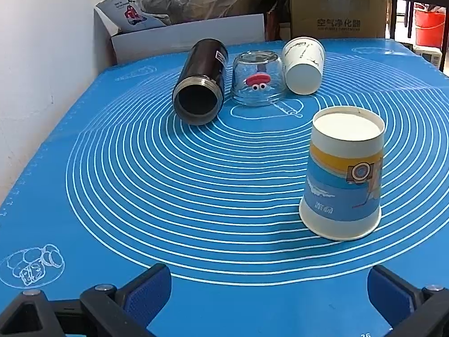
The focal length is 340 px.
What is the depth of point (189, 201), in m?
0.297
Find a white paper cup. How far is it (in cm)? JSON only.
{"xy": [341, 198], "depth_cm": 23.2}
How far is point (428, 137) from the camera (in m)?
0.362
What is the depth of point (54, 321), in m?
0.070
